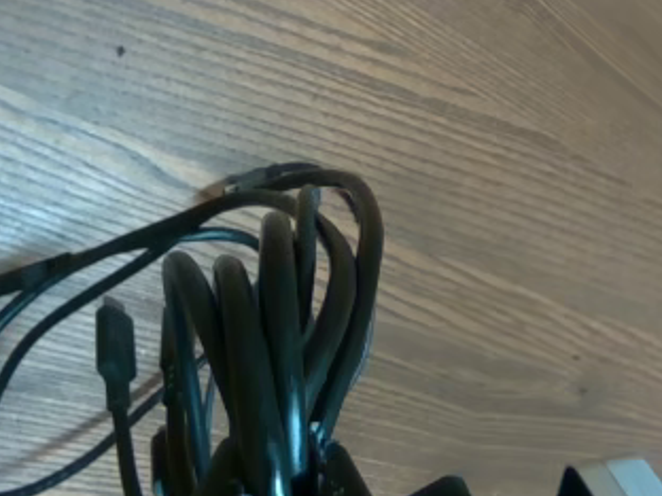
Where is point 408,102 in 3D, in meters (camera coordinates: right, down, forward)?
(0.049, -0.093, 0.441)

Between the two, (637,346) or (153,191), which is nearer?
(153,191)

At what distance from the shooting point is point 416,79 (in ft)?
1.47

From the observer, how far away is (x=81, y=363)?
0.31 meters

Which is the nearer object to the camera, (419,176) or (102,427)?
(102,427)

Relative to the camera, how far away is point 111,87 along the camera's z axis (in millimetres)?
322

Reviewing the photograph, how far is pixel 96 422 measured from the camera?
1.014ft

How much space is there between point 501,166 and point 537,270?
8.1 centimetres

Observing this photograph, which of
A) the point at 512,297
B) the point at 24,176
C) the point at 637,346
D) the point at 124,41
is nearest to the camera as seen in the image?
the point at 24,176

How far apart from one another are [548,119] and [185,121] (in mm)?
304

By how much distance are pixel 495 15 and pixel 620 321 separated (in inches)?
10.38

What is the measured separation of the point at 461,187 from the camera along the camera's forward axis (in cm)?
46.6

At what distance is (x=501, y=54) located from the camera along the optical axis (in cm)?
50.2

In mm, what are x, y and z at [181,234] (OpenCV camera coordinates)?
(-74, -7, 339)

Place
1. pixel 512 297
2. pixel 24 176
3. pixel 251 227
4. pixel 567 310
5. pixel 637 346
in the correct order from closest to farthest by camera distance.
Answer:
pixel 24 176 < pixel 251 227 < pixel 512 297 < pixel 567 310 < pixel 637 346

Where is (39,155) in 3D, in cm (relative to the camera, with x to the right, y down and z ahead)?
(-13.0, -4.1, 30.0)

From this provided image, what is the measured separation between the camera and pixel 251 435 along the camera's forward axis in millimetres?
84

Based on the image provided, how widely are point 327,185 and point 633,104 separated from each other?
34.9 cm

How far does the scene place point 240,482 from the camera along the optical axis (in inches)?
3.17

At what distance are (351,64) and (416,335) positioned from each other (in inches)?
6.72

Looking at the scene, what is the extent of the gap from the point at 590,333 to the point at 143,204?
372 millimetres

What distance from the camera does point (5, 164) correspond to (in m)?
0.29

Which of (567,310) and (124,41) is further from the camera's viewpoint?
(567,310)
